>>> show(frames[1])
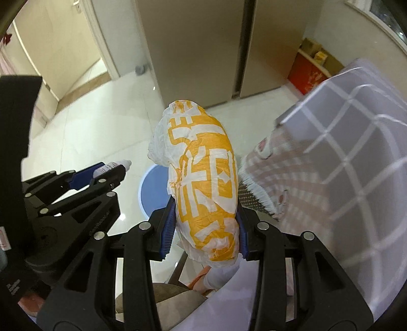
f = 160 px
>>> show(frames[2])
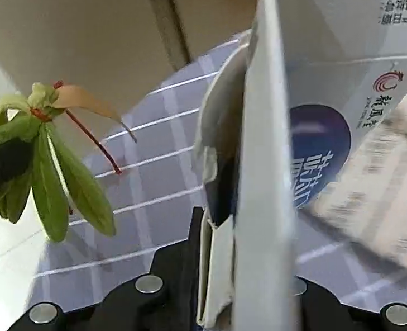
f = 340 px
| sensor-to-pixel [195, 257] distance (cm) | 9 |
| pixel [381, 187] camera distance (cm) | 20 |
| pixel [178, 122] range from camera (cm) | 26 |
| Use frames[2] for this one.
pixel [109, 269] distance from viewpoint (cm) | 20 |
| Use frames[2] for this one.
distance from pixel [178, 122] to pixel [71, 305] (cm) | 15 |
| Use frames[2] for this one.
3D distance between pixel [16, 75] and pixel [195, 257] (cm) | 81 |
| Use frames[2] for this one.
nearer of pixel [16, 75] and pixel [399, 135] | pixel [399, 135] |
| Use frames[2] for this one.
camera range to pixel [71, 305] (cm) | 20 |
